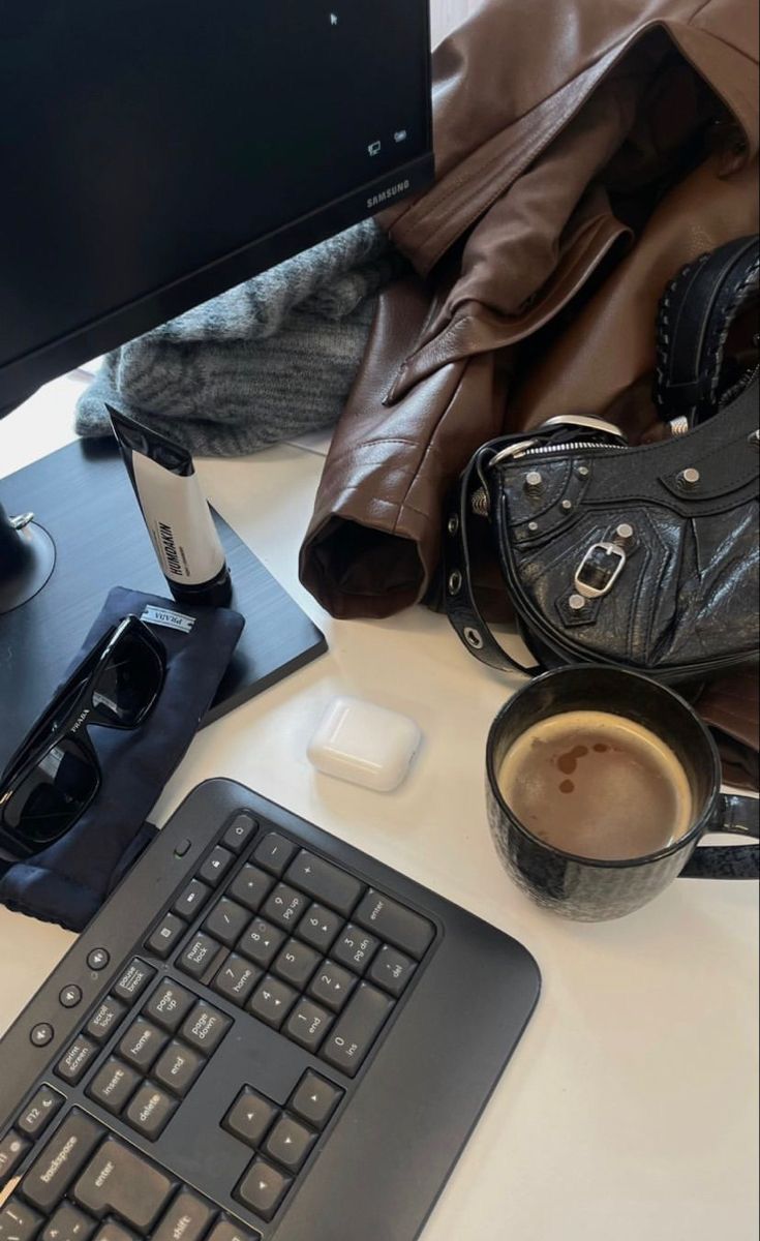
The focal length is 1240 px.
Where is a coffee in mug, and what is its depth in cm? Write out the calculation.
Position in the image: (598, 786)
Endpoints: (503, 761), (690, 813)
Size in the image = √((690 - 503)² + (813 - 761)²) = 194 px
True size ≈ 8.8 cm
Depth = focal length × true size / size in the image = 1240 × 8.8 / 194 = 56.2 cm
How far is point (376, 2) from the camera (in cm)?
59.9
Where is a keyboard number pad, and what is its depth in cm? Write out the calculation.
Position in the image: (302, 945)
Endpoints: (195, 876), (394, 1005)
Size in the image = √((394 - 195)² + (1005 - 876)²) = 237 px
True size ≈ 10.6 cm
Depth = focal length × true size / size in the image = 1240 × 10.6 / 237 = 55.5 cm
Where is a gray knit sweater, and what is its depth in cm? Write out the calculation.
Position in the image: (252, 353)
Endpoints: (84, 434), (403, 268)
Size in the image = √((403 - 84)² + (434 - 268)²) = 360 px
True size ≈ 20.8 cm
Depth = focal length × true size / size in the image = 1240 × 20.8 / 360 = 71.6 cm
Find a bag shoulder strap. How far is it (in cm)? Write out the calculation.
Position in the image: (463, 567)
Endpoints: (474, 455), (481, 662)
Size in the image = √((481 - 474)² + (662 - 455)²) = 207 px
True size ≈ 10.4 cm
Depth = focal length × true size / size in the image = 1240 × 10.4 / 207 = 62.3 cm
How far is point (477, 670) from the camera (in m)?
0.66
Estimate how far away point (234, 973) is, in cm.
54.6
